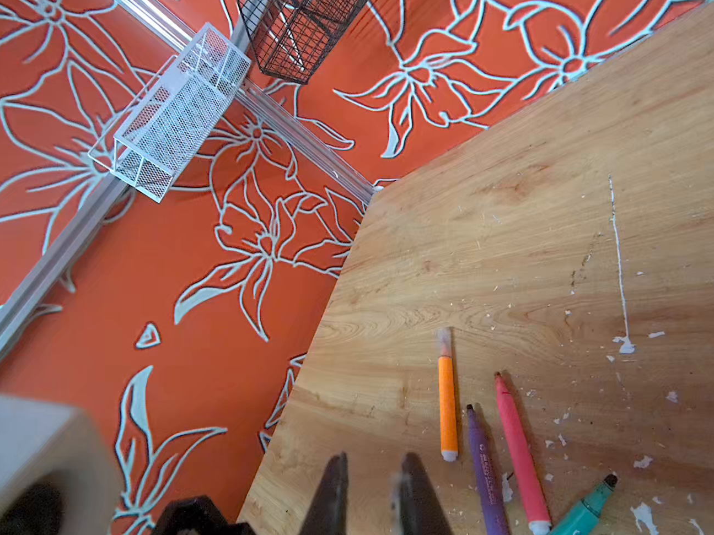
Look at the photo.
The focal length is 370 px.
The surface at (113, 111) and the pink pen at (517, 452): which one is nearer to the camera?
That's the pink pen at (517, 452).

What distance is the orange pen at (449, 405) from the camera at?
Roughly 370 millimetres.

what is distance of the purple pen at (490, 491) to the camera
It's about 294 millimetres away.

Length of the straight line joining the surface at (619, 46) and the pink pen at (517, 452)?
About 489 millimetres apart.

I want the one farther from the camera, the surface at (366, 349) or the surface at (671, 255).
The surface at (366, 349) is more distant.

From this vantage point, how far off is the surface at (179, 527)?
The camera is 127 millimetres from the surface at (179, 527).

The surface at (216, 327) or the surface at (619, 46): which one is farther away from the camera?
The surface at (216, 327) is further away.

